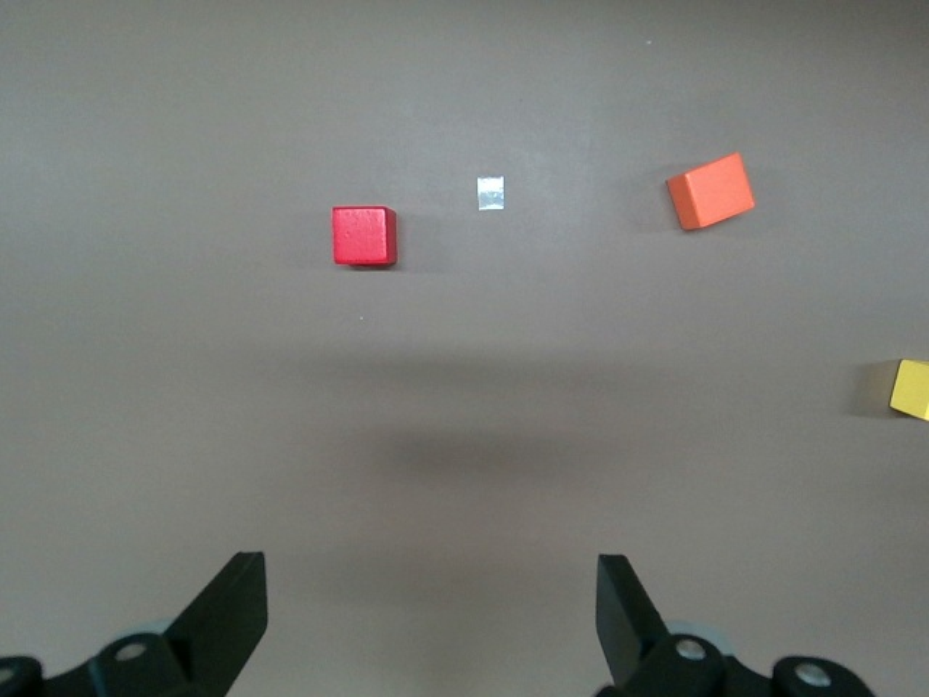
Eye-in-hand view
Operator: If the picture were rotated 90 degrees to the left, would the orange block at pixel (711, 192) sit below or above the red block at pixel (363, 228)?
Robot: above
Operator: A guess about which side of the red block at pixel (363, 228) the orange block at pixel (711, 192) is on turned out correct. Which side was guessed, right or left?
Robot: right
